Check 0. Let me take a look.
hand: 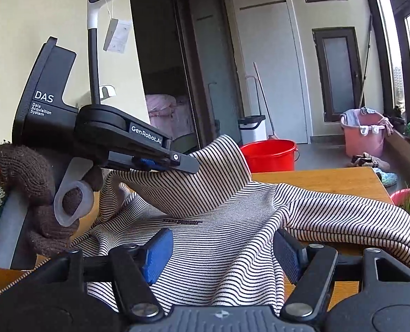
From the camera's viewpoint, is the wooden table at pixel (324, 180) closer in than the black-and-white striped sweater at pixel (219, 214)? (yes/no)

No.

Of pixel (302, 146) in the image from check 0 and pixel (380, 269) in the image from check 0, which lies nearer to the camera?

Pixel (380, 269) in the image from check 0, by the look of it.

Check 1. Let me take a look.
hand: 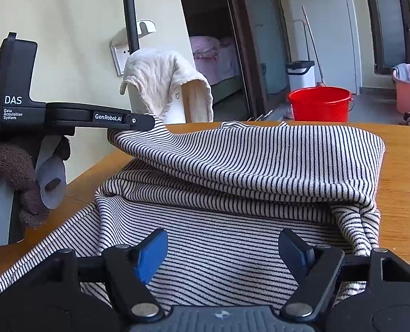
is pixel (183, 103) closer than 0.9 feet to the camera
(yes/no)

No.

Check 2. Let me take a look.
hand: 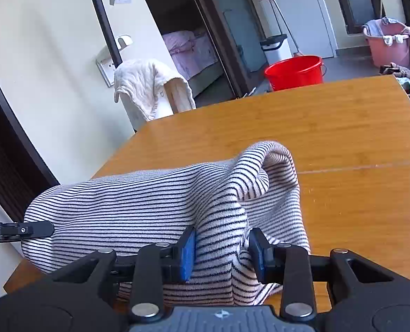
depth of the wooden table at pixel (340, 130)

The depth is 1.0 feet.

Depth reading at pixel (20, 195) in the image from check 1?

About 0.6 feet.

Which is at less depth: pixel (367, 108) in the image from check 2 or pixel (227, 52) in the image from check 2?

Pixel (367, 108) in the image from check 2 sits closer.

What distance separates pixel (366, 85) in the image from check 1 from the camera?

Pixel (366, 85) in the image from check 1 sits about 6.7 feet away.

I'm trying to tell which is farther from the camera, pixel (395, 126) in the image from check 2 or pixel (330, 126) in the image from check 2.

The more distant is pixel (330, 126) in the image from check 2.

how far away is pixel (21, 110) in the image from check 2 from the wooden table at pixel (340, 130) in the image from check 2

Around 2.5 feet.

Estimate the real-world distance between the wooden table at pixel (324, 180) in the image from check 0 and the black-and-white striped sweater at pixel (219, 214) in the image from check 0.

I'd say 0.6 feet.

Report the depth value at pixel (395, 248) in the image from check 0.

0.6 feet.

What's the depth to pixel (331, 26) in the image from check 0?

It's roughly 6.8 feet from the lens.

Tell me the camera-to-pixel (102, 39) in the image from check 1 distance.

Maybe 2.2 feet.

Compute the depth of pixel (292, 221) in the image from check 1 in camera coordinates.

About 0.6 feet from the camera.

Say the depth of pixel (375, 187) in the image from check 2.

Close to 0.7 feet.

